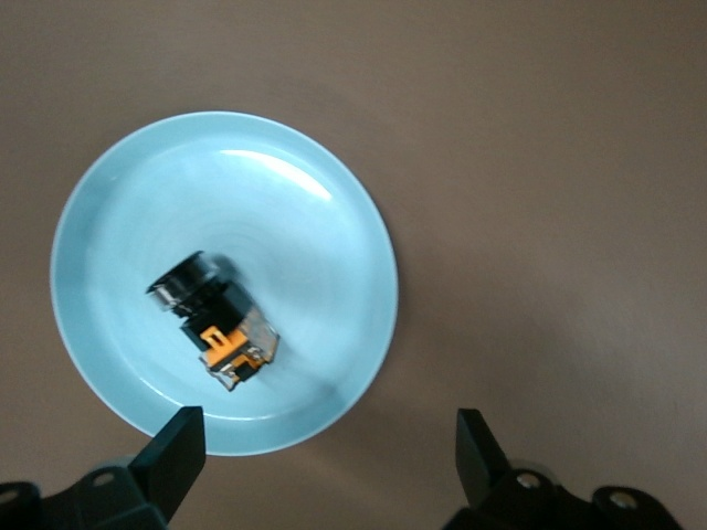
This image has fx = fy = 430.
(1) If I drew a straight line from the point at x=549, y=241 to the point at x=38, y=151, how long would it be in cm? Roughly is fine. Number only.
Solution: 29
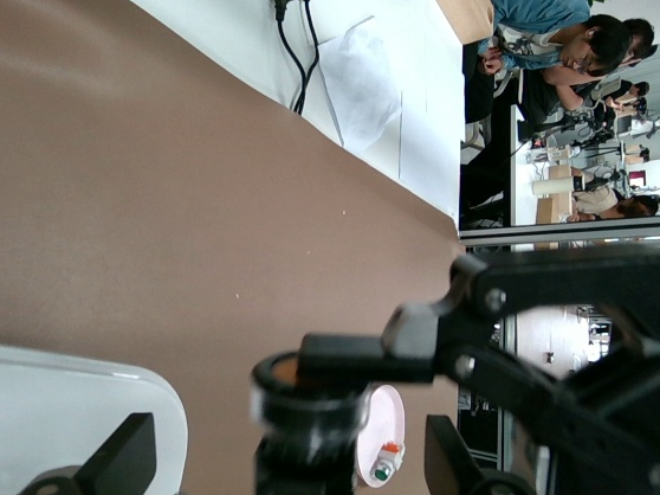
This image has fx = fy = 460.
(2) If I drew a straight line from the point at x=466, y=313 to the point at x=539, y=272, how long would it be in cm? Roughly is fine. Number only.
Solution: 4
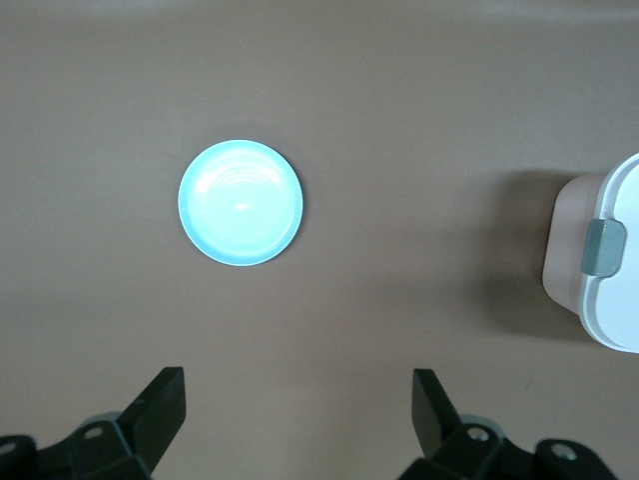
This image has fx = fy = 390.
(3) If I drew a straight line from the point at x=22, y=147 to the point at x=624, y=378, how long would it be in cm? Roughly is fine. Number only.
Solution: 101
